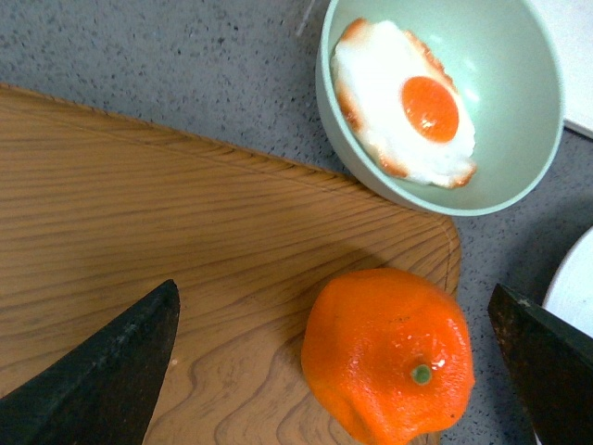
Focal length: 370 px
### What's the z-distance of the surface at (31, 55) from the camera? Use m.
~0.172 m.

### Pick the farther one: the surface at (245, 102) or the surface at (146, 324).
The surface at (245, 102).

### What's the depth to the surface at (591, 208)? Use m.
~0.269 m.

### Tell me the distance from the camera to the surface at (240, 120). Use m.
~0.196 m.

